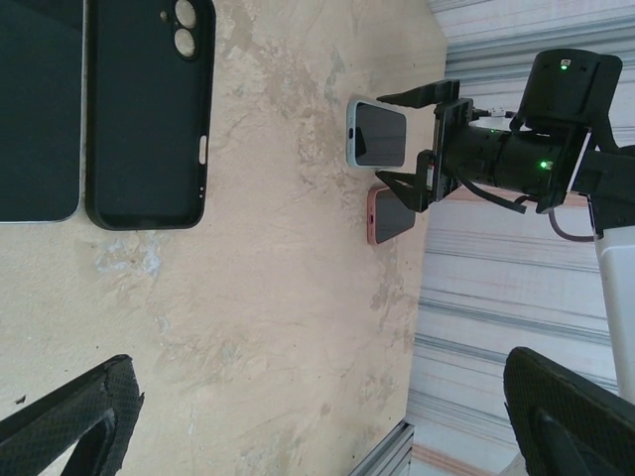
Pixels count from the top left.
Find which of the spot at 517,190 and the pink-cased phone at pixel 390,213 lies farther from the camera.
pink-cased phone at pixel 390,213

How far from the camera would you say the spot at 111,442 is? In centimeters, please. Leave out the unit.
8.2

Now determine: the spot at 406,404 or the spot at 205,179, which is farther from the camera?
spot at 406,404

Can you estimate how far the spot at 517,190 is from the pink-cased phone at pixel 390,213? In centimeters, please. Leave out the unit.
18.5

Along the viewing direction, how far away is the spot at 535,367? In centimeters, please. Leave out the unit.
8.0

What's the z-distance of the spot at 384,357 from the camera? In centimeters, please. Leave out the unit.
60.0

